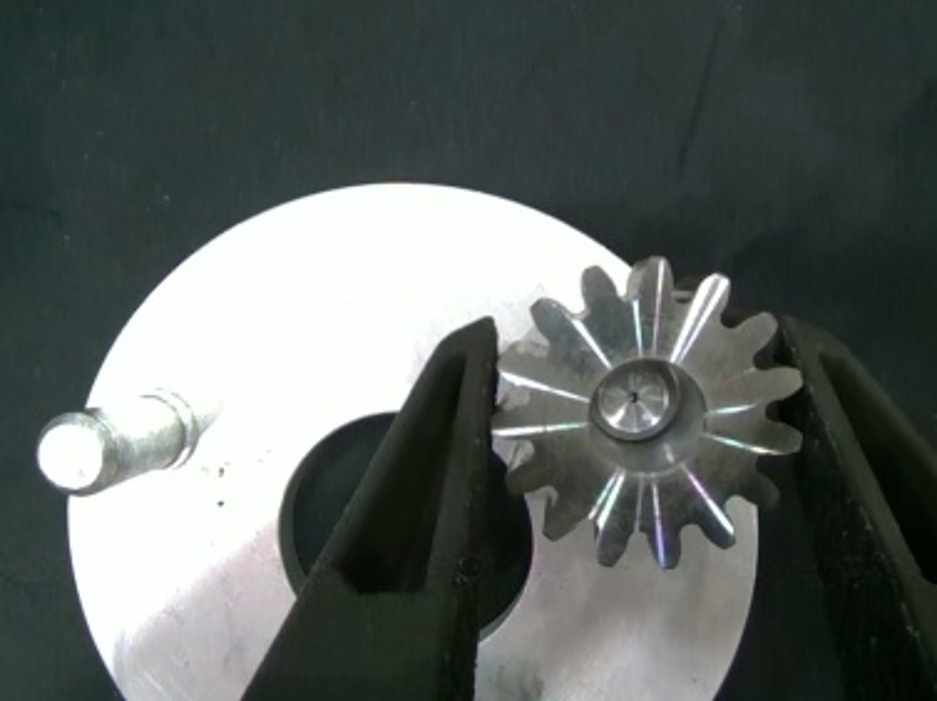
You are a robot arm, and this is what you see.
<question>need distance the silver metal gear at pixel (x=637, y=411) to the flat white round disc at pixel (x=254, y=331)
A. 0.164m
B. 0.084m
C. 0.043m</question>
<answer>B</answer>
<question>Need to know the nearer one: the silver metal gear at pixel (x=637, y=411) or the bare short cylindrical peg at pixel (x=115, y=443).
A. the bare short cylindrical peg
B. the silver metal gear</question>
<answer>B</answer>
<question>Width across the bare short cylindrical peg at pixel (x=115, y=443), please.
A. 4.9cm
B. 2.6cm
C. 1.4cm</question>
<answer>C</answer>
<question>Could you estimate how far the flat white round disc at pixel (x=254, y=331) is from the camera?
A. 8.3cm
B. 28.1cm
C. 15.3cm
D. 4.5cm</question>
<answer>C</answer>
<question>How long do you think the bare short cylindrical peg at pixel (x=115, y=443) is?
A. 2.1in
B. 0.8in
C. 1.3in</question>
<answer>C</answer>
